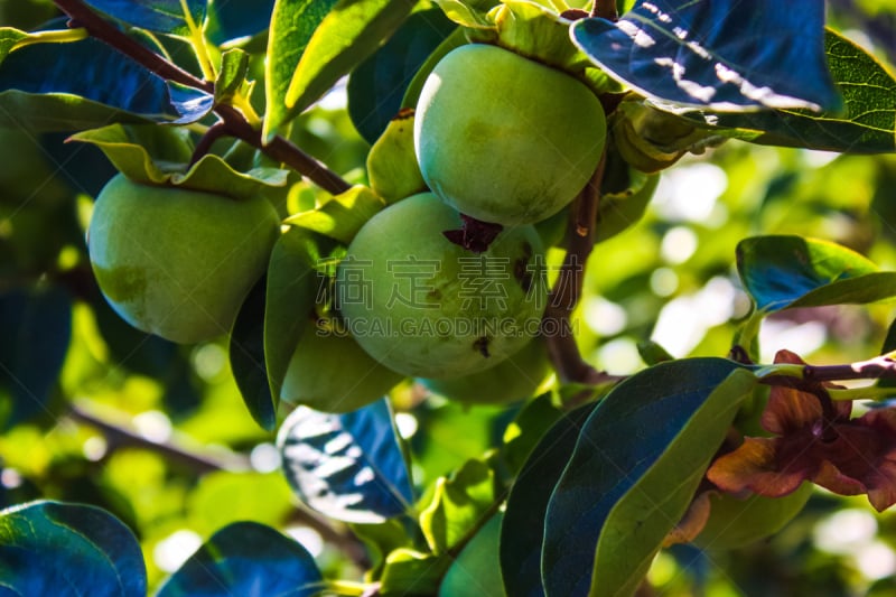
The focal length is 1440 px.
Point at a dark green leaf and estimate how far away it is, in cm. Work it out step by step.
Pixel: (291, 297)
Edges: (271, 391), (305, 230)
Size in the image = √((305 - 271)² + (391 - 230)²) = 165 px
True size ≈ 4.2 cm
Distance from the camera = focal length · true size / size in the image = 1440 · 4.2 / 165 = 36.7 cm
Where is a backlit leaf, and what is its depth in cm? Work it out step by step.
Pixel: (346, 463)
Edges: (283, 425), (411, 502)
Size in the image = √((411 - 283)² + (502 - 425)²) = 149 px
True size ≈ 4.9 cm
Distance from the camera = focal length · true size / size in the image = 1440 · 4.9 / 149 = 47.4 cm
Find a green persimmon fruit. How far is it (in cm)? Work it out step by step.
Pixel: (438, 291)
Edges: (337, 276), (543, 307)
Size in the image = √((543 - 337)² + (307 - 276)²) = 208 px
True size ≈ 5.2 cm
Distance from the camera = focal length · true size / size in the image = 1440 · 5.2 / 208 = 36.0 cm
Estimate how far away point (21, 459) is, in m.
0.578
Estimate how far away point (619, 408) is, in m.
0.332
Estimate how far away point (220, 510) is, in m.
0.590
